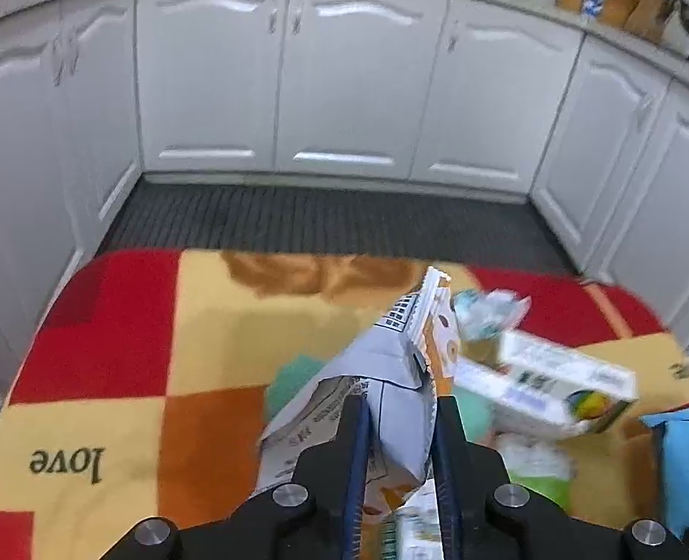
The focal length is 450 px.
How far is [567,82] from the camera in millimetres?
1262

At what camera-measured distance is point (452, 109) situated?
1340 mm

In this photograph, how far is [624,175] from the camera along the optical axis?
1023 millimetres

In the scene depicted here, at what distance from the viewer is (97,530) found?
0.200 metres

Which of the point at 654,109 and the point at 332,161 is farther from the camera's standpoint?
the point at 332,161

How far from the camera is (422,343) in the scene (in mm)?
128

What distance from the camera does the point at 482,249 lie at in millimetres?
1345

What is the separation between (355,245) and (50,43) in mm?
958

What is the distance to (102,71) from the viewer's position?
0.937m

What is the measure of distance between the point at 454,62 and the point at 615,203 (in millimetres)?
631

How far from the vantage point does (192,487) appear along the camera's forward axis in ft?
0.759

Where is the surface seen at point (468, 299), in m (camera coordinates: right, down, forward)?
(0.096, 0.015, 0.341)

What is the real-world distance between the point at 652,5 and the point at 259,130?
1497 millimetres

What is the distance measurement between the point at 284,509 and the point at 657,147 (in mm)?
1187

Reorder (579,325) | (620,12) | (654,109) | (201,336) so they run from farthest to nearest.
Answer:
(620,12) → (654,109) → (579,325) → (201,336)

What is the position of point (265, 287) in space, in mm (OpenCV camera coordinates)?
(-64, 6, 363)

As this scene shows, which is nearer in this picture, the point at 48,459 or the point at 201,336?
the point at 48,459

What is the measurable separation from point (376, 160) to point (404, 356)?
4.580ft

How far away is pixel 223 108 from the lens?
1.292m

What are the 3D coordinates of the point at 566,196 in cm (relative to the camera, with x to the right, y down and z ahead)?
(71.0, -28.1, 132.0)

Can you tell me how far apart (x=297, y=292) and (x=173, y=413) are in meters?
0.142

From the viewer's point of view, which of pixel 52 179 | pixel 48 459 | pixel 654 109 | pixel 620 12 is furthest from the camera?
pixel 620 12
